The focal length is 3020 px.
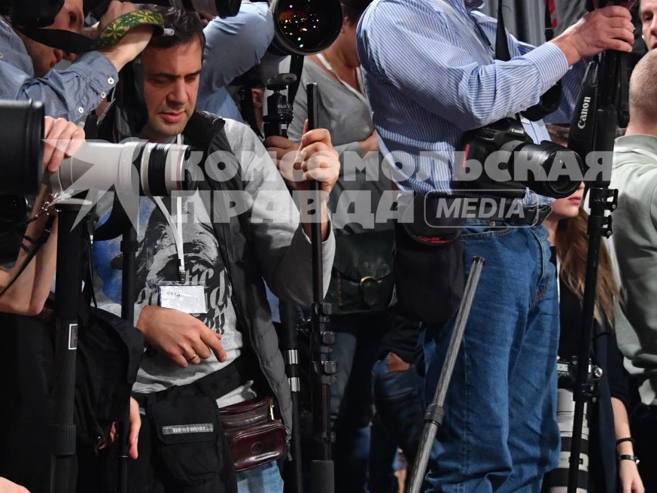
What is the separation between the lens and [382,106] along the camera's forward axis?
19.0 feet

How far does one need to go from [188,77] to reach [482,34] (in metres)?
1.27

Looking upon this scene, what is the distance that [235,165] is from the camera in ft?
16.7

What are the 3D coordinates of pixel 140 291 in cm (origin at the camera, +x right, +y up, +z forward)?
(-31, -7, 496)

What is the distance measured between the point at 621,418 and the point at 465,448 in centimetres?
73

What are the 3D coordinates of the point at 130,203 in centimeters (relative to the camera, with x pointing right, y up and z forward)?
(-28, 6, 430)

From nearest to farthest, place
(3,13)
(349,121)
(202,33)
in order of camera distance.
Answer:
1. (3,13)
2. (202,33)
3. (349,121)

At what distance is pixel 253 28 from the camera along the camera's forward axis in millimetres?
5782

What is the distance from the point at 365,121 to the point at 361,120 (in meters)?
0.01

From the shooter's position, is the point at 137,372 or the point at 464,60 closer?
the point at 137,372

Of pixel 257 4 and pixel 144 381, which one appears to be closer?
pixel 144 381

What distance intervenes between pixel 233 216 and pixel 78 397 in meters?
0.78

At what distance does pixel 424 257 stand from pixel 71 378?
58.1 inches

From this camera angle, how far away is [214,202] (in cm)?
508

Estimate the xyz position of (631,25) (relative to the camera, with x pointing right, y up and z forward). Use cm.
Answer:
(56, 41, 560)

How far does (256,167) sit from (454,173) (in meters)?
0.56

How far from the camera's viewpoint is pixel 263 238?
5145 millimetres

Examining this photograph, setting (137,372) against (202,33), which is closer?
(137,372)

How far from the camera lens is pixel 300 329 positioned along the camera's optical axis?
5.56 m

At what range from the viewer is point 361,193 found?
5.84 meters

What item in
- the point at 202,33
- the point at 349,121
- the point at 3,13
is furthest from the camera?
the point at 349,121

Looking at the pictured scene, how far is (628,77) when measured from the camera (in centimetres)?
568

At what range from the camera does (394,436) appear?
6110 mm
